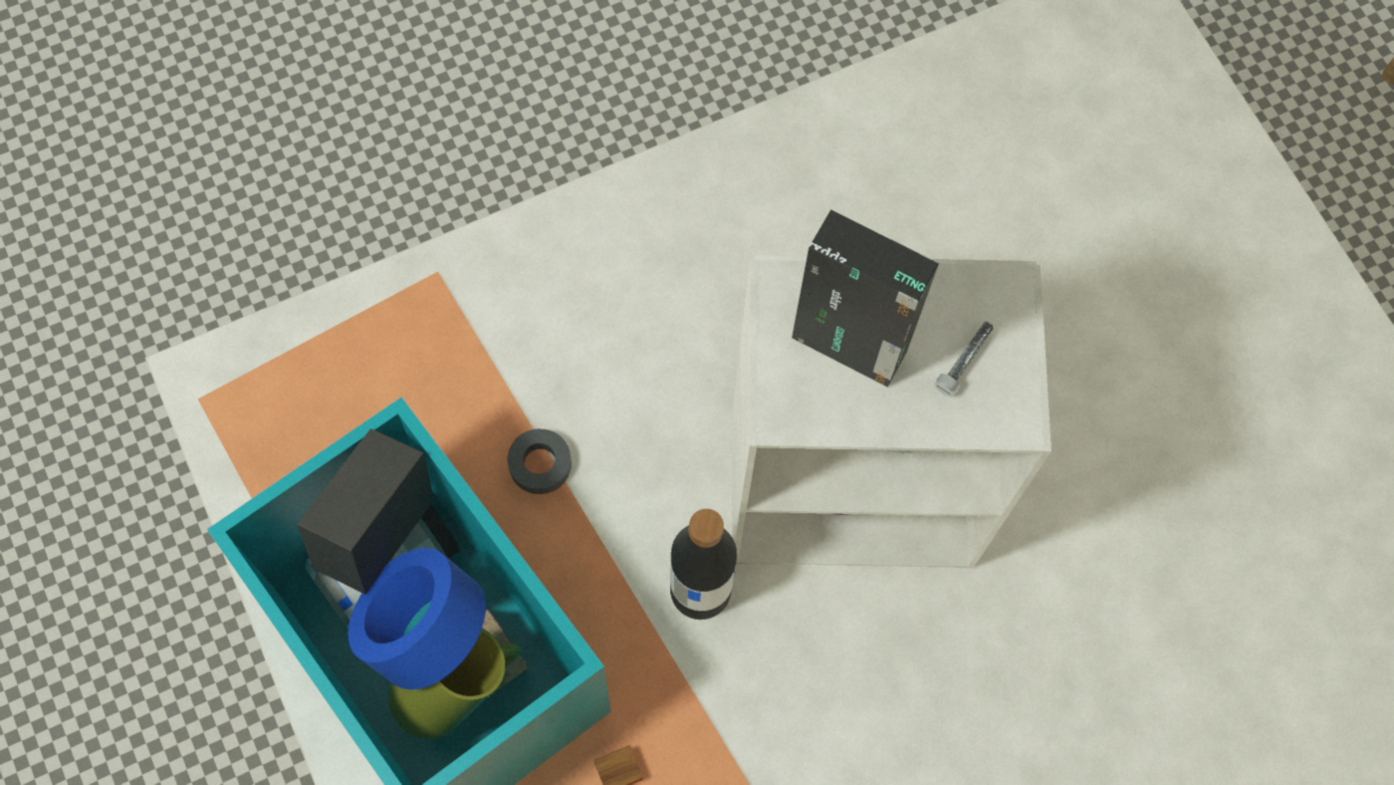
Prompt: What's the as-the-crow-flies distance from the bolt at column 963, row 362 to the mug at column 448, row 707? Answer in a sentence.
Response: distance from the bolt at column 963, row 362 to the mug at column 448, row 707 is roughly 0.53m

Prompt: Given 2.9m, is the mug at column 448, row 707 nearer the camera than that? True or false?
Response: True

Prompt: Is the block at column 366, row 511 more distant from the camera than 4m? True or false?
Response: False

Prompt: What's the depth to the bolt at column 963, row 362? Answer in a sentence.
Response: The range from the camera to the bolt at column 963, row 362 is 1.39m.

